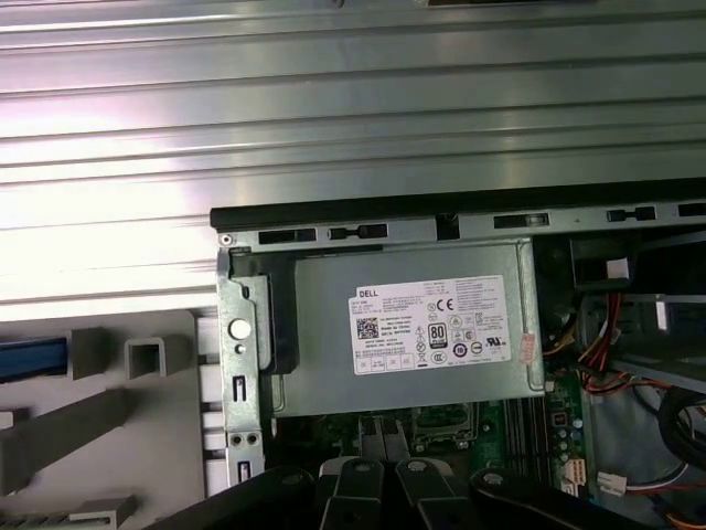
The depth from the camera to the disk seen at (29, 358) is 288 millimeters.
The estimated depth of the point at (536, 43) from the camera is 387 millimeters.
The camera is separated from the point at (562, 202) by 209 millimeters.
